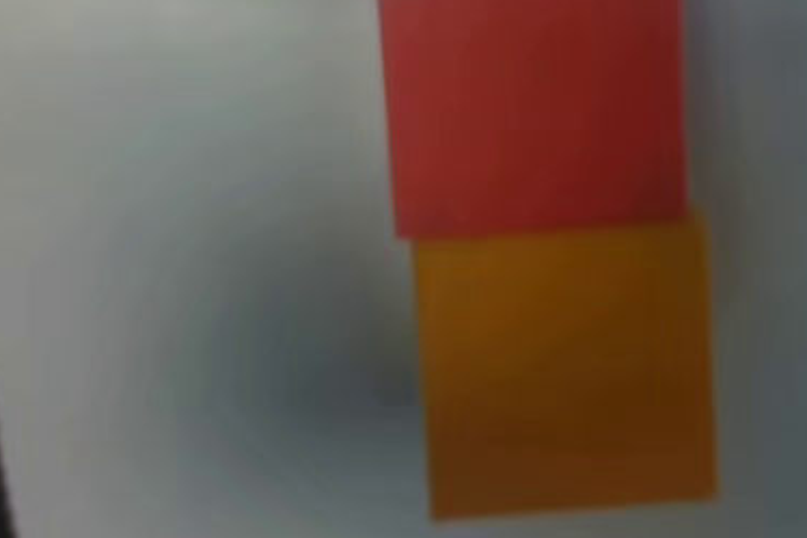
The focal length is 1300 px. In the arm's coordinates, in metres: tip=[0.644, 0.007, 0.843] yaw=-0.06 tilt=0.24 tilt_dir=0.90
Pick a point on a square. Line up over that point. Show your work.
Square: pixel (566, 364)
Where the gripper would land: (460, 257)
Error right in the picture ~ 0.014 m
Error up in the picture ~ -0.014 m
Picture right, in the arm's axes = (cos(yaw), sin(yaw)) = (cos(-0.06), sin(-0.06)) = (0.998, -0.060)
Picture up, in the arm's axes = (-sin(yaw), cos(yaw)) = (0.060, 0.998)
Move = error right * picture right + error up * picture up = 0.014 * (0.998, -0.060) + (-0.014) * (0.060, 0.998) = (0.013, -0.015) m
Target = tip + move = (0.644, 0.007) + (0.013, -0.015) = (0.657, -0.008) m
Distance to move = sqrt(0.013**2 + (-0.015)**2) = 0.01985 m
Lined up before the move (within 0.02 m)? 0.01985 < 0.02, so yes
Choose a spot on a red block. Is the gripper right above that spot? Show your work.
Red block: pixel (534, 61)
Where the gripper would land: (460, 257)
Error right in the picture ~ 0.012 m
Error up in the picture ~ 0.025 m
Picture right, in the arm's axes = (cos(yaw), sin(yaw)) = (cos(-0.06), sin(-0.06)) = (0.998, -0.060)
Picture up, in the arm's axes = (-sin(yaw), cos(yaw)) = (0.060, 0.998)
Move = error right * picture right + error up * picture up = 0.012 * (0.998, -0.060) + 0.025 * (0.060, 0.998) = (0.013, 0.024) m
Target = tip + move = (0.644, 0.007) + (0.013, 0.024) = (0.657, 0.031) m
Distance to move = sqrt(0.013**2 + 0.024**2) = 0.027 m
Lined up (within 0.02 m)? 0.027 >= 0.02, so no
